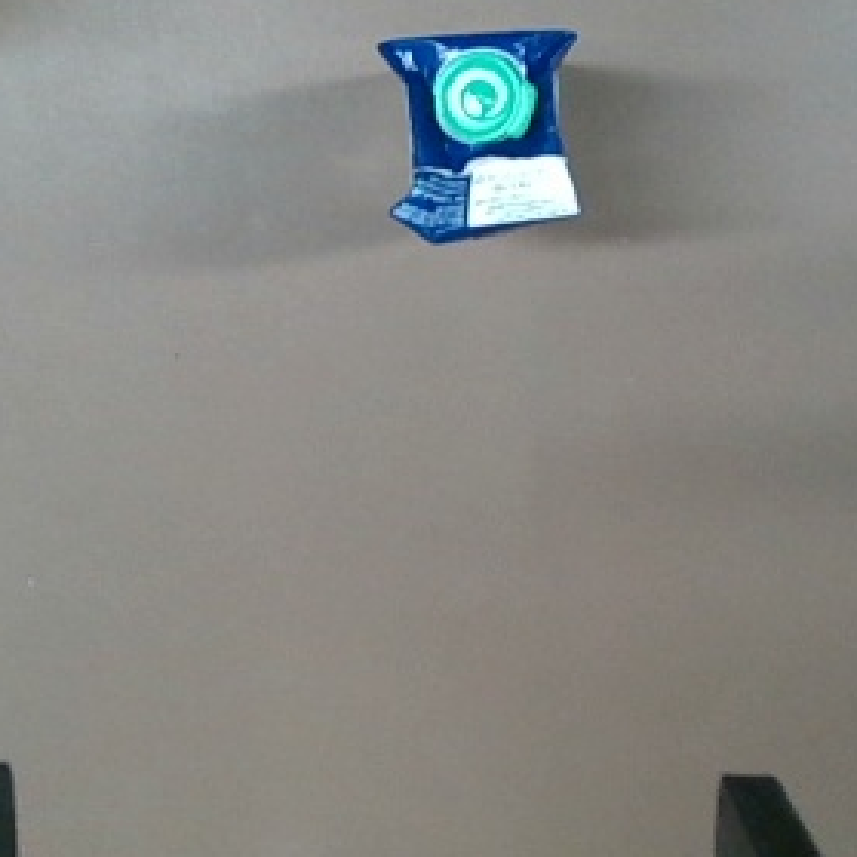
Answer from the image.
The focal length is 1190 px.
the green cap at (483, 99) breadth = 1.4 inches
